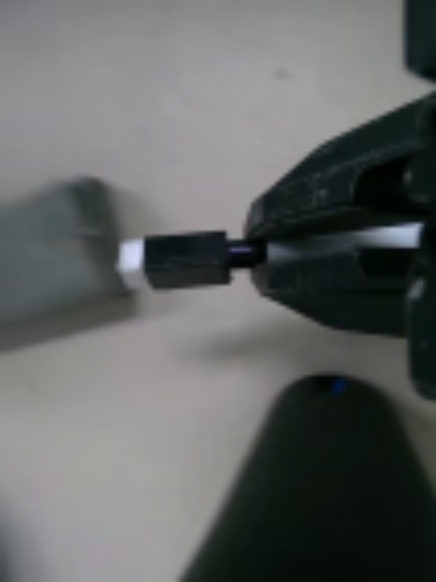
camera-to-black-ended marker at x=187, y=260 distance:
3.8 inches
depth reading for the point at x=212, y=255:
3.8 inches
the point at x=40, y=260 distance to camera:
6.0 inches
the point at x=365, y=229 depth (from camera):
3.1 inches
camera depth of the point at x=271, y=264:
3.3 inches
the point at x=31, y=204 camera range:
6.1 inches
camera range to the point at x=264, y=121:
6.1 inches
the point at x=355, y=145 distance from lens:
2.4 inches
